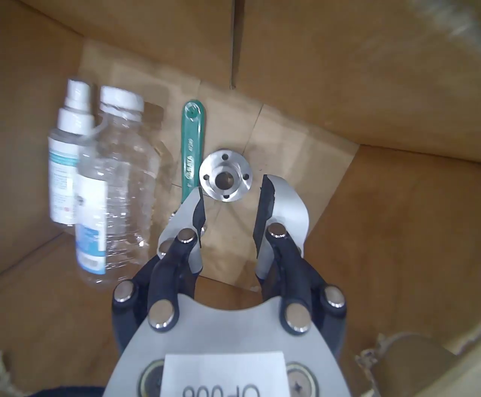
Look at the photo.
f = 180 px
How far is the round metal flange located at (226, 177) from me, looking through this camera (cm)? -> 18.4 cm.
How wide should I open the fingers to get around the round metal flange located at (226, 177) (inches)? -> 2.1 in.
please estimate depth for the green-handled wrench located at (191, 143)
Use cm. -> 17.5 cm.
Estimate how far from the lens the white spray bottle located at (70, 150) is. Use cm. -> 15.1 cm.
